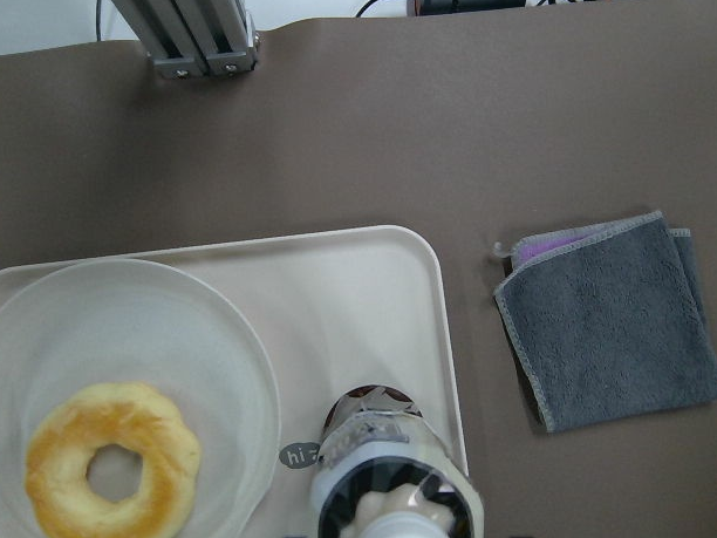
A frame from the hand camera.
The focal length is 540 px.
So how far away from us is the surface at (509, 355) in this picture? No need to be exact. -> ~36cm
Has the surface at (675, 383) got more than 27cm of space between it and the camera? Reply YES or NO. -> YES
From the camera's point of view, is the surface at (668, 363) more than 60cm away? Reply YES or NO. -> NO
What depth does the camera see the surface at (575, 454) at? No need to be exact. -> ~36cm
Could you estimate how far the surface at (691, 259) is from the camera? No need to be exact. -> ~36cm
